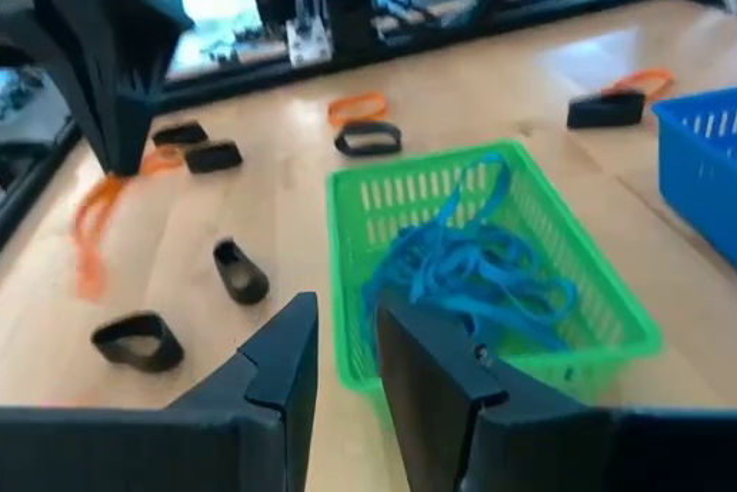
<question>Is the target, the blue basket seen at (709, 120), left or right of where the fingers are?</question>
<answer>right</answer>
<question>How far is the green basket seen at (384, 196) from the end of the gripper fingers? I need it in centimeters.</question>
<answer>18.5 cm</answer>
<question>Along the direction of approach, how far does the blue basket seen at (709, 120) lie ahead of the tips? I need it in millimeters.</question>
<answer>176 mm</answer>
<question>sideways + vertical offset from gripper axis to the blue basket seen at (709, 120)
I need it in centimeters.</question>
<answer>22.0 cm to the right and 2.9 cm up</answer>
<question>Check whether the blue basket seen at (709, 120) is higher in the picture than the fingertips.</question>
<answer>yes</answer>
